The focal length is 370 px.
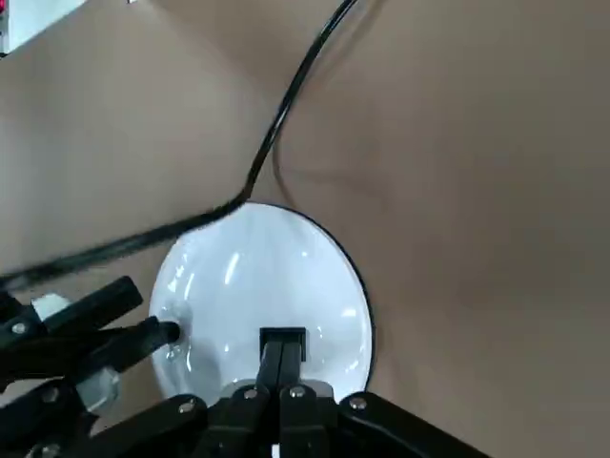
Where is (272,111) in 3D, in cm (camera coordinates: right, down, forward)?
(-2.0, -6.9, 21.4)

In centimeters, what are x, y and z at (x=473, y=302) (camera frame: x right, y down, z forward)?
(7.4, 3.2, 16.2)

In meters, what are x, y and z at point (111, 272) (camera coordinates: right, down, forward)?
(-0.137, 0.030, 0.260)

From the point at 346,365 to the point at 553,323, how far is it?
0.09 m

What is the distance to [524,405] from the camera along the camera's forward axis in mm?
151

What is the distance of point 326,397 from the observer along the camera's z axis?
0.352 ft

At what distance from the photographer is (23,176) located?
12.48 inches

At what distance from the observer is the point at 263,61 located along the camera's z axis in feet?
0.72

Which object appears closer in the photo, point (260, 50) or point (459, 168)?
point (459, 168)

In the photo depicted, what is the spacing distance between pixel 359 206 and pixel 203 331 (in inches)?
4.40

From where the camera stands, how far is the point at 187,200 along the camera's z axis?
23.5 cm

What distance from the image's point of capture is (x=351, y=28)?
19.7 centimetres

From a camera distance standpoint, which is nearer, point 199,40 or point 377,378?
point 377,378

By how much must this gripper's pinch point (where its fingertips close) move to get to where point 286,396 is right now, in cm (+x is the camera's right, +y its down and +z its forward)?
(0.3, -0.6, -4.9)

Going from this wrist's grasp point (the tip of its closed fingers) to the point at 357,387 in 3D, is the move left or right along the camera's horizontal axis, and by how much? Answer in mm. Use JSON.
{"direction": "right", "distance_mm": 33}

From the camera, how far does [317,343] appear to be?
180 mm

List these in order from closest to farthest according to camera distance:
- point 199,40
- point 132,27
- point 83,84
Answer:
1. point 199,40
2. point 132,27
3. point 83,84

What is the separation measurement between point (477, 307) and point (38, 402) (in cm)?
18.2

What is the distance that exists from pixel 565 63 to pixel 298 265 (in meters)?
0.15

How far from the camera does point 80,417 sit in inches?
5.96

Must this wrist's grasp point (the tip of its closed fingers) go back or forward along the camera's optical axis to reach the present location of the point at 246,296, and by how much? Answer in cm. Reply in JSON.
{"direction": "forward", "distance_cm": 4.3}

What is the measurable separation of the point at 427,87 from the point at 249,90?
10.4cm

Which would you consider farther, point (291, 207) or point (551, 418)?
point (291, 207)

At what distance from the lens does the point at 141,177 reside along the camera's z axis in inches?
10.03

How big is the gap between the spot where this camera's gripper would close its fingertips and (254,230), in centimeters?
7.4

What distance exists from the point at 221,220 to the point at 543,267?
160mm

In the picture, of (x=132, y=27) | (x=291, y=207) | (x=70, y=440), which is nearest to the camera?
(x=70, y=440)
